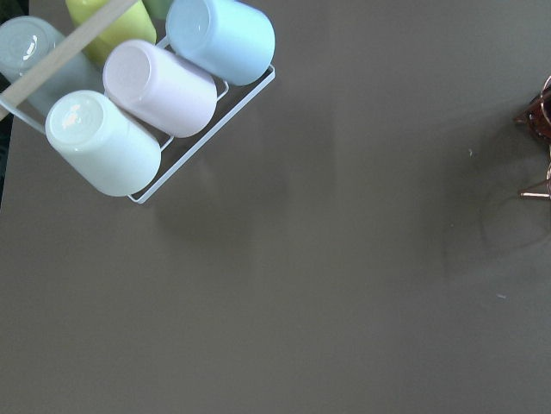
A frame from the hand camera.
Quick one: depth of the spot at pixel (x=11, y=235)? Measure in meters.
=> 0.475 meters
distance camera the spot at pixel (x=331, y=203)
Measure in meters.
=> 0.468 meters
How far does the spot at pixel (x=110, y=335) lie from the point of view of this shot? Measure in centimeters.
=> 44.9 centimeters
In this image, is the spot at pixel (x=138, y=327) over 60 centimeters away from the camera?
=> no
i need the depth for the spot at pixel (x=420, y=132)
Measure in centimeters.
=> 48.1 centimeters
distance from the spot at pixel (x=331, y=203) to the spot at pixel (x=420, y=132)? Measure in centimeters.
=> 13.9 centimeters
